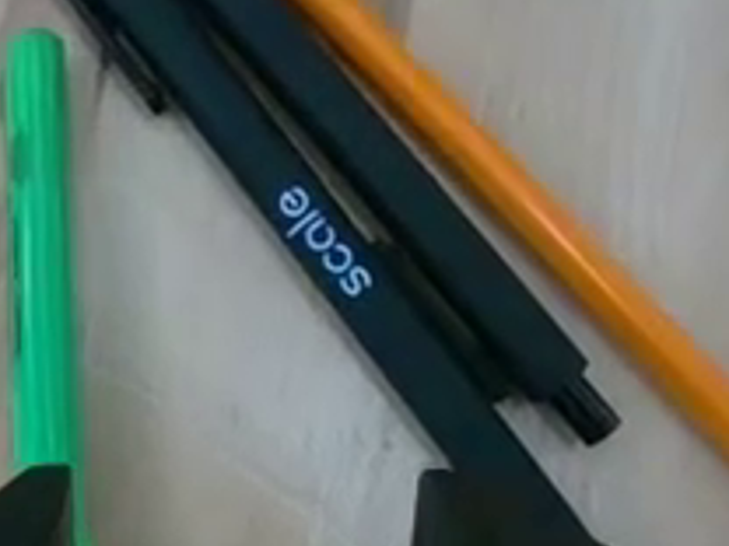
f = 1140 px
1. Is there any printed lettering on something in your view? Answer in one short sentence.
Yes, there is printed lettering in view.
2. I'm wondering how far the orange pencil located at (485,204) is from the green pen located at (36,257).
0.068 meters.
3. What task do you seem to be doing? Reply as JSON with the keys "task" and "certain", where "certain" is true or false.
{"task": "picking up or sorting pens and pencils", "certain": false}
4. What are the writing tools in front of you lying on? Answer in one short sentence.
They are lying on a pale, greyish surface.
